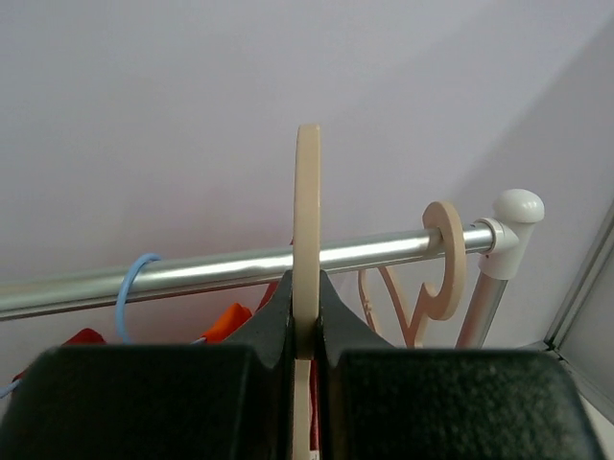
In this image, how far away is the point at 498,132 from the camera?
518mm

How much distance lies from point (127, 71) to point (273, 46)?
0.447 feet

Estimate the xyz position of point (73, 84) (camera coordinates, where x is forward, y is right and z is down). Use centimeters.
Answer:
(31.8, -20.3, -12.7)

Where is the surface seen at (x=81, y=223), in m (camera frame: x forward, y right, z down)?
(0.377, -0.233, -0.009)

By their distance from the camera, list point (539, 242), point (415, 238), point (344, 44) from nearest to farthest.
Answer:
point (415, 238), point (344, 44), point (539, 242)

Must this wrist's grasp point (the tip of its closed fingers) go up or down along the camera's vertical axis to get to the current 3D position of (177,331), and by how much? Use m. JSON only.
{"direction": "down", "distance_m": 0.110}

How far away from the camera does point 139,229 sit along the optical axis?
0.40m

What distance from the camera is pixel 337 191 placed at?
18.44 inches

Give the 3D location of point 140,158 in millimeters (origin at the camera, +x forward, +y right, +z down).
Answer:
(367, -167, -73)

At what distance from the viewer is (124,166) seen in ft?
1.20

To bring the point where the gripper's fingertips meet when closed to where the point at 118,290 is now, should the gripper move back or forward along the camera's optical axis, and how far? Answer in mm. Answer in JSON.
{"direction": "forward", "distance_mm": 34}

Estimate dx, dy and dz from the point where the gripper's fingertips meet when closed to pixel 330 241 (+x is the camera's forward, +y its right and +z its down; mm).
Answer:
(75, 14, -12)

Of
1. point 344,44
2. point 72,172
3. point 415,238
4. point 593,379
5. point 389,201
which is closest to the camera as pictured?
point 415,238

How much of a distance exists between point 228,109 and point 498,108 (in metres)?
0.36

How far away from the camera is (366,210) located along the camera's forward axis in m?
0.50

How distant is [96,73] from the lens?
0.32 meters

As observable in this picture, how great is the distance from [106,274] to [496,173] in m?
0.54

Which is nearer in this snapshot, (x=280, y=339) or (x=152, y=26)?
(x=280, y=339)

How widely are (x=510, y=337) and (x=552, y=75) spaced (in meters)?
0.57

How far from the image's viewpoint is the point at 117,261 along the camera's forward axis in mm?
410

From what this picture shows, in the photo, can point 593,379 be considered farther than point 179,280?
Yes

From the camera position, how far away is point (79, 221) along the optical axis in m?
0.38

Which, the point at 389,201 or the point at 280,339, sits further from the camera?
the point at 389,201

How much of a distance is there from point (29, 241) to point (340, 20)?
38.0cm

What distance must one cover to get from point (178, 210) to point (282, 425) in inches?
14.81

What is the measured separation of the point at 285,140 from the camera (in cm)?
41.1

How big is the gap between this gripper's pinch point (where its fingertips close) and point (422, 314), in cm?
15.5
